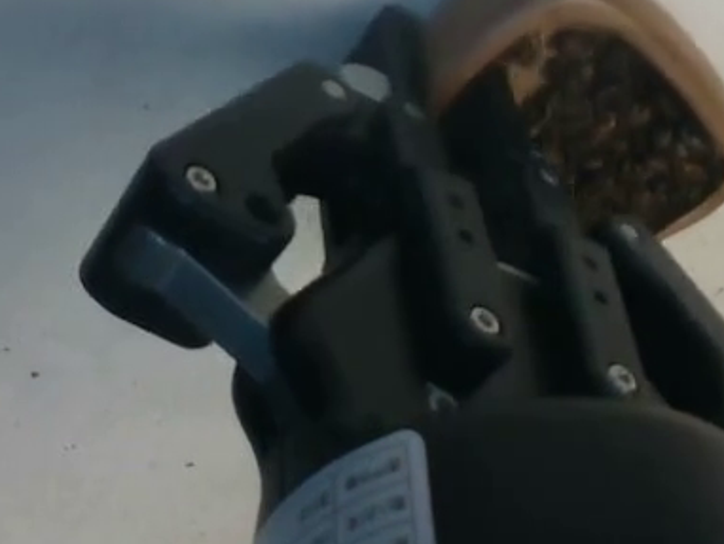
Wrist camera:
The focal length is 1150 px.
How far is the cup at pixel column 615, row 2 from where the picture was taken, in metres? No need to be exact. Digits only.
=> 0.24
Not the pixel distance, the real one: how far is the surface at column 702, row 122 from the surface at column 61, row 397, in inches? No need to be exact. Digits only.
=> 7
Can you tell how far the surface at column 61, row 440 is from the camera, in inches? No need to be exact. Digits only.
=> 14
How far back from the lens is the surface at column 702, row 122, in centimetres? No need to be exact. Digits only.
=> 26
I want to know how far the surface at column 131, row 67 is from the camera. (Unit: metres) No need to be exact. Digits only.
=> 0.25
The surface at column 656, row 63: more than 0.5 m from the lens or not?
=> nope
